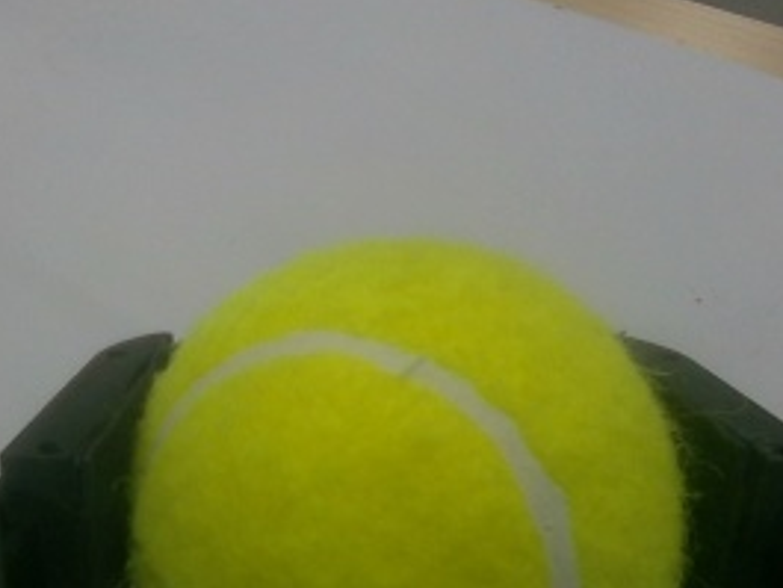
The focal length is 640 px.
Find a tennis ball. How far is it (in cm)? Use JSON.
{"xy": [409, 486], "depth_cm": 5.8}
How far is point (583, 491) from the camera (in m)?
0.061
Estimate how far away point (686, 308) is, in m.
0.154
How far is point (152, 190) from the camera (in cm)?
17.2
